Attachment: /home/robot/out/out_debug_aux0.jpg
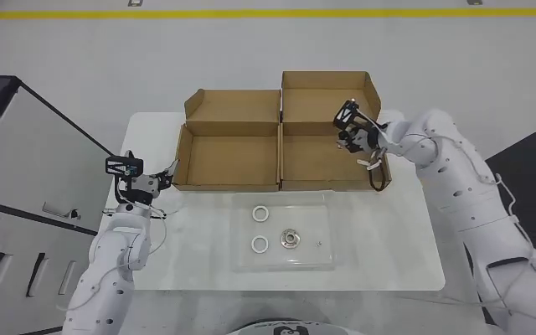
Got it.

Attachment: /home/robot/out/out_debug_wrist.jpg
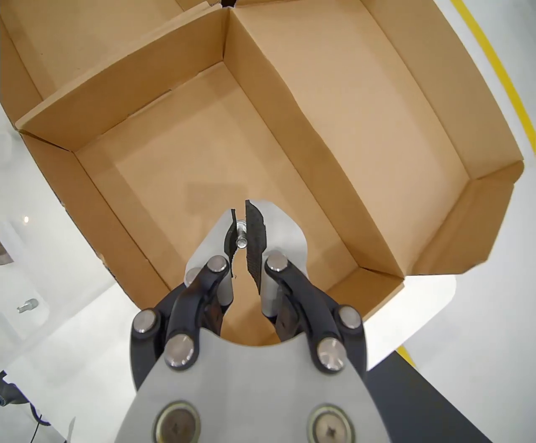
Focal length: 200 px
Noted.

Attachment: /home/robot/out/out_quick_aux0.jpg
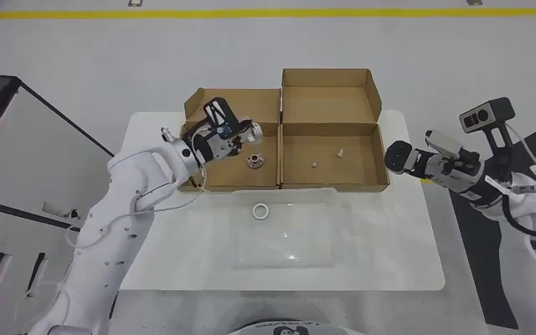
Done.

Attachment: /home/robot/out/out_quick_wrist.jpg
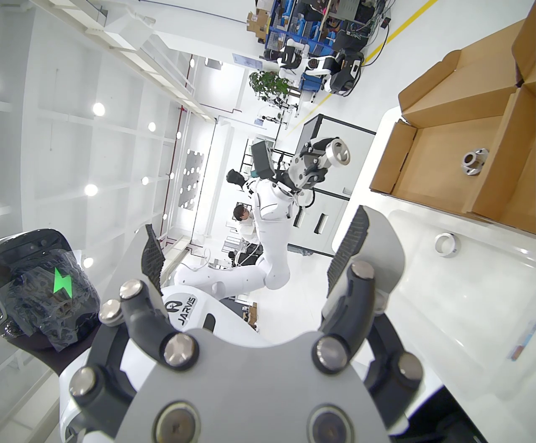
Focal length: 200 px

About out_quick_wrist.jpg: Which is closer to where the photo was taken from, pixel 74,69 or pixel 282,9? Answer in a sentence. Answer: The nearer one is pixel 74,69.
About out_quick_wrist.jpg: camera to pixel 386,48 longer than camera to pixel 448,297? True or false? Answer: true
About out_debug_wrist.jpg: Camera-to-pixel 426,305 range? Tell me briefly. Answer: Depth: 26.7 cm.
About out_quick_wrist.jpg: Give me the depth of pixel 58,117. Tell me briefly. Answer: Looks like 264.7 cm.
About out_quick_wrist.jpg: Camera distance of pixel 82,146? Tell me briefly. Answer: Maybe 315.6 cm.
